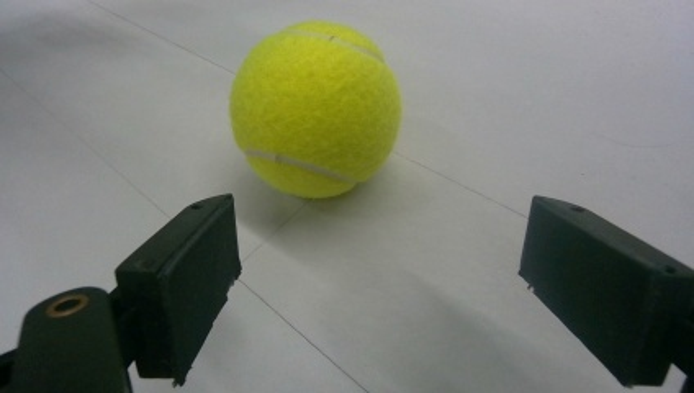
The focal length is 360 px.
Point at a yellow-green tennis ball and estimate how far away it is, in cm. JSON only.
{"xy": [315, 105], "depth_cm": 11.1}
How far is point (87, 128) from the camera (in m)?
0.195
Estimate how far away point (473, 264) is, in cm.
13.6
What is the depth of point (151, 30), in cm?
27.1
